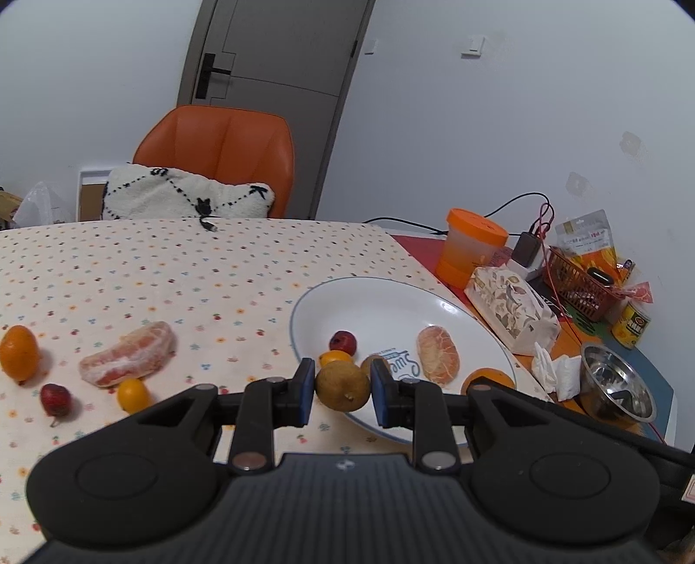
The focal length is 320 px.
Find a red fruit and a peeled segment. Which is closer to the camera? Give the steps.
Red fruit: at (343, 341), depth ≈ 26.2 cm
Peeled segment: at (438, 353), depth ≈ 28.8 cm
Depths: 26.2 < 28.8
Answer: red fruit
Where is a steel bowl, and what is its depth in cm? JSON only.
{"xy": [616, 382], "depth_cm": 31.1}
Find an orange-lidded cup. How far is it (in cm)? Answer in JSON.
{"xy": [474, 237], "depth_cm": 43.7}
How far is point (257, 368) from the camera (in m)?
0.246
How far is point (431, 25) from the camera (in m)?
0.971
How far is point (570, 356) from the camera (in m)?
0.390
